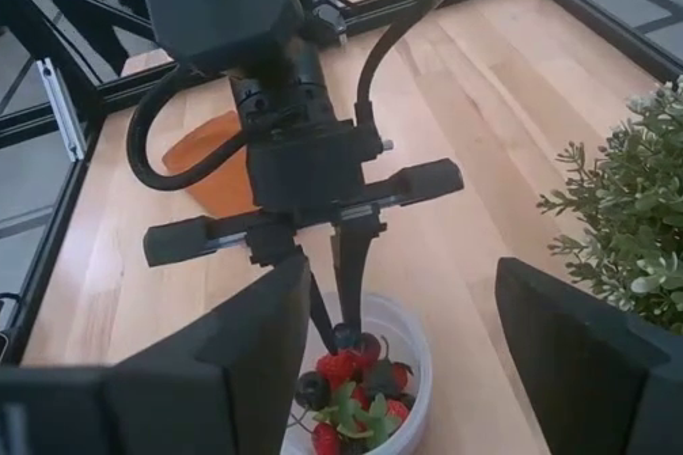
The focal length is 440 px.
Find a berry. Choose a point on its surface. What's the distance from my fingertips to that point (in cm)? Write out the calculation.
Where the fingertips would meet: pixel (411, 283), depth ≈ 10.9 cm
Berry: pixel (311, 386), depth ≈ 29.1 cm
Ahead = object depth − fingertip depth = 29.1 − 10.9 = 18.2 cm
Right of the fingertips ≈ -4.8 cm
Down from the fingertips ≈ 9.9 cm
Total distance = √(ahead² + right² + down²) = √(18.2² + (-4.8)² + 9.9²) = 21.3 cm
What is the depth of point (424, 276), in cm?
38.1
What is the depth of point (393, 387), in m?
0.28
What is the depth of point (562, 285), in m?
0.09
